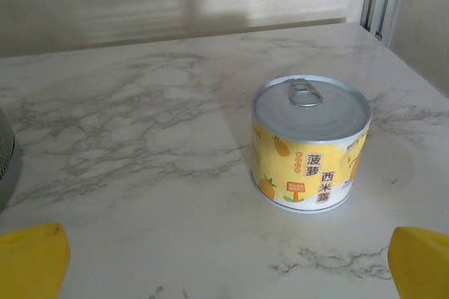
Prompt: will need to grip the short metal can, how wide is it
Answer in a sentence.
Response: The short metal can is roughly 0.067 metres across.

Prompt: how long is the short metal can actually, not in the image
Answer in a sentence.
Response: The object referred to as the short metal can is roughly 0.096 metres long.

